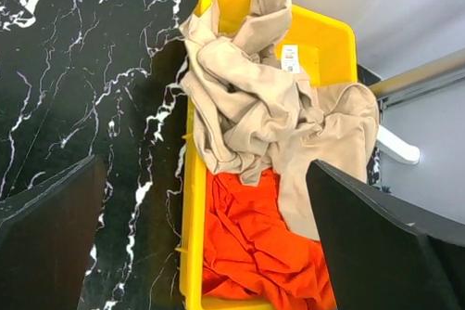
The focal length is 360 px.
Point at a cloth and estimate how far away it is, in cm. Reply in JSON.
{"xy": [255, 257], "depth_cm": 38.8}
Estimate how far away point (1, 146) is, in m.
0.357
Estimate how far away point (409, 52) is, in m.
0.627
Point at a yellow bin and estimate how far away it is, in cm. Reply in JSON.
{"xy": [325, 41], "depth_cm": 54.3}
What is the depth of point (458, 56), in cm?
42.1
